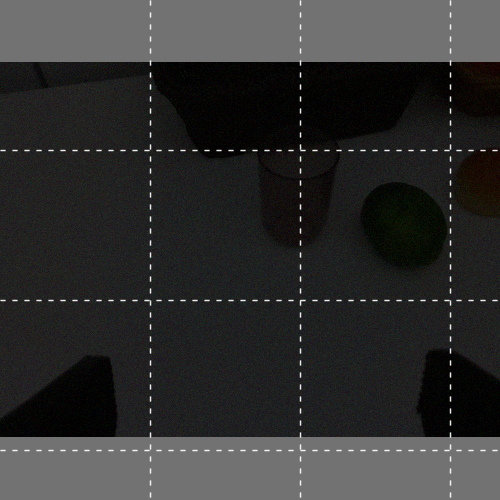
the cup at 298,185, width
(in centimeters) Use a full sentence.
A grasp on the cup at 298,185 requires a jaw opening of about 6.6 cm.
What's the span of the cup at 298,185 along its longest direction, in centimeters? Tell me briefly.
Lengthwise, the cup at 298,185 comes in at around 11.7 cm.
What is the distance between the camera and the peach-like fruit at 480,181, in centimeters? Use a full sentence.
The peach-like fruit at 480,181 has a depth from the camera of 40.1 cm.
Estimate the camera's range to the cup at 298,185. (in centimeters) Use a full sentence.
The distance from the camera to the cup at 298,185 comes out to 32.3 cm.
